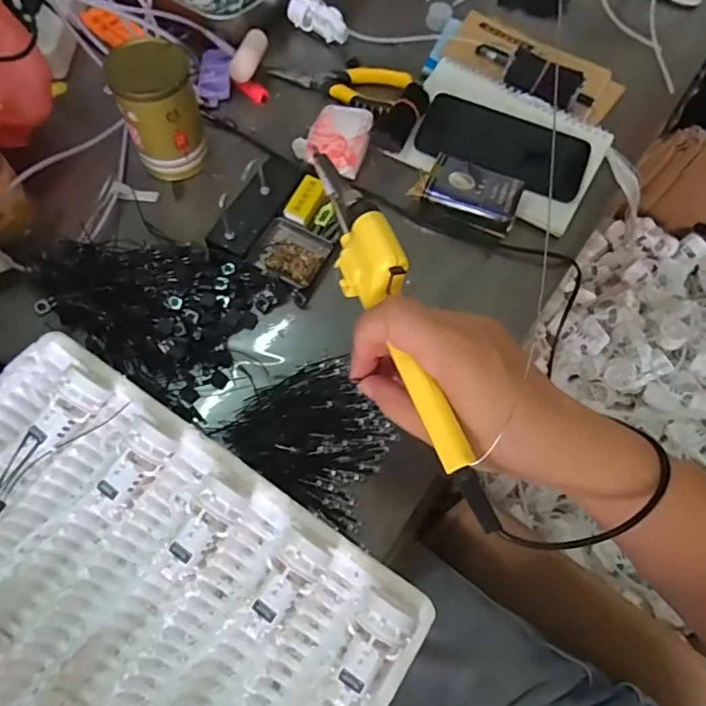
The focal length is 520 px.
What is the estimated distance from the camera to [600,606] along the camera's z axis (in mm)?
471

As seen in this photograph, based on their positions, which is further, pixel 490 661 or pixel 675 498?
pixel 490 661

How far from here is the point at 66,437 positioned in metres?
0.374

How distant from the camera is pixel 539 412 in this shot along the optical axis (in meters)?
0.275

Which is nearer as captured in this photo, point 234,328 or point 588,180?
point 234,328

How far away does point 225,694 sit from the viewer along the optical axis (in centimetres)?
33.5

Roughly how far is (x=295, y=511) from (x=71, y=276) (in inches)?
10.91

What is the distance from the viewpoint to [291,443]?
398mm

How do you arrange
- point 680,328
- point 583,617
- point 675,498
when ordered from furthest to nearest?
point 680,328, point 583,617, point 675,498

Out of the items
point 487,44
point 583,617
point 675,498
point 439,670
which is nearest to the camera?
point 675,498

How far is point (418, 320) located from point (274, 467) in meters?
0.194

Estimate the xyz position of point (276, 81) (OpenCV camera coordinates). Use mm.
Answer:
(-83, -294, 567)

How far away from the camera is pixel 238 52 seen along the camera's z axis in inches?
21.27

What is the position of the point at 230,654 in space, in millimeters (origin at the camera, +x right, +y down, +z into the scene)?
(-80, 197, 343)

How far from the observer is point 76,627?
34.6cm

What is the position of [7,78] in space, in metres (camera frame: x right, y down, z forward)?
(-0.285, -0.227, 0.432)

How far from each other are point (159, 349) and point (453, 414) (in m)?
0.259

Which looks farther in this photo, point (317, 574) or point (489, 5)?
point (489, 5)

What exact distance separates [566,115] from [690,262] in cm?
39.0

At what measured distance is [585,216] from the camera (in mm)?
513

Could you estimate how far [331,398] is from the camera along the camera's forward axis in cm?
41.7

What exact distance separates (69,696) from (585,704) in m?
0.383

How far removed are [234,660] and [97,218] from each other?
38.5cm
